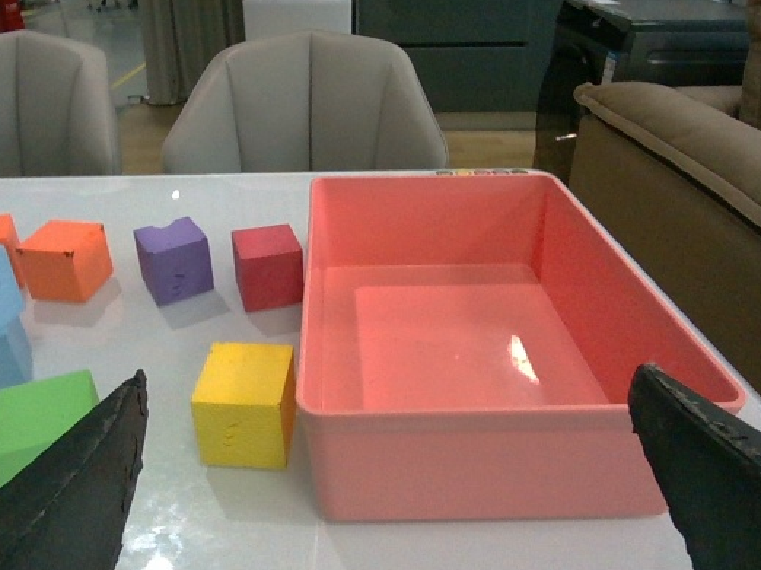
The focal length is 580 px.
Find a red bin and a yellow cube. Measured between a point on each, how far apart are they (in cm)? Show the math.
Red bin: at (492, 459), depth ≈ 33.2 cm
Yellow cube: at (244, 403), depth ≈ 37.6 cm
Difference in the image plane ≈ 14.9 cm
Depth difference = 37.6 - 33.2 = 4.4 cm
Straight-line distance = sqrt(difference in the image plane^2 + depth difference^2) = sqrt(14.9^2 + 4.4^2) = 15.5 cm
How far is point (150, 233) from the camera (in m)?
0.583
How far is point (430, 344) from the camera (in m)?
0.522
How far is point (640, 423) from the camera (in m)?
0.096
